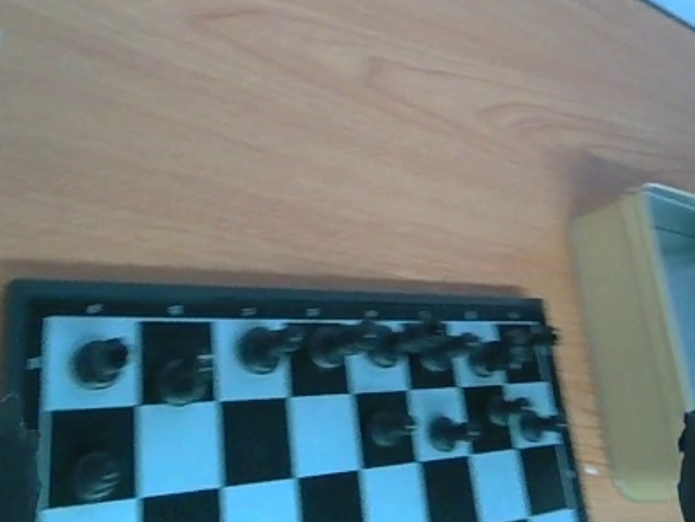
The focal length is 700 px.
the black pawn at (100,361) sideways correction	Left by 9.0cm.
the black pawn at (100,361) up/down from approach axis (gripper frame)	Down by 8.4cm.
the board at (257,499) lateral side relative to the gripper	Left.
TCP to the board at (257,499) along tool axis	12.0cm.
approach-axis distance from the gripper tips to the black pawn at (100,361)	12.2cm.
